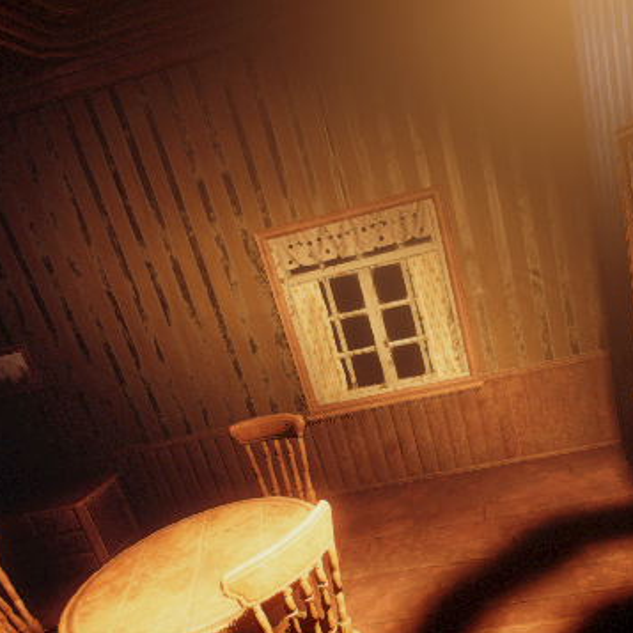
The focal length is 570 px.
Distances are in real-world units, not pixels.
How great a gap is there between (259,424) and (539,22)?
350 centimetres

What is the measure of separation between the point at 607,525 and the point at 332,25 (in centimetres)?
411

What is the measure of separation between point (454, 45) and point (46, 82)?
3134mm

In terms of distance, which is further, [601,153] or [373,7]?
[373,7]

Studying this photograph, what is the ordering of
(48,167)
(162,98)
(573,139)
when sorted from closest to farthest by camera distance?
(573,139), (162,98), (48,167)

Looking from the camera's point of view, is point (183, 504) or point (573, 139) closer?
point (573, 139)

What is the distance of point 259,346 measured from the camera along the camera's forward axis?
5.21 metres

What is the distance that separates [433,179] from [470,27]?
105 cm

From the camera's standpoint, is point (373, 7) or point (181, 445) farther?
point (181, 445)

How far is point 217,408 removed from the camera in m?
5.41

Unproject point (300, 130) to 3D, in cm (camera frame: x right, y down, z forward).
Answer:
(-8, -140, 480)

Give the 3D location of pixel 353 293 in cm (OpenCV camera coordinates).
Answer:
(202, -102, 2938)

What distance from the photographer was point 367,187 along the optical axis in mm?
4741

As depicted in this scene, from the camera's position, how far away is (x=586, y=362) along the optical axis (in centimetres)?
450

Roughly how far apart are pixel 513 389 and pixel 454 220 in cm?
149

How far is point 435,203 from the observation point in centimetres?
456

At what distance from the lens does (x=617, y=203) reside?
3.68 m

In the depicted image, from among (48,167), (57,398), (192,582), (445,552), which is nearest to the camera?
(192,582)

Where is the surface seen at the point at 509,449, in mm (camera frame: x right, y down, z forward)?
(1732, 1189, 4777)

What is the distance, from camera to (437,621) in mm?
3073

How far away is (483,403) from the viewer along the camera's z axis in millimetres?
4765

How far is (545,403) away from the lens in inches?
182

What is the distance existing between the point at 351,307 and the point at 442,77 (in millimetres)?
20674
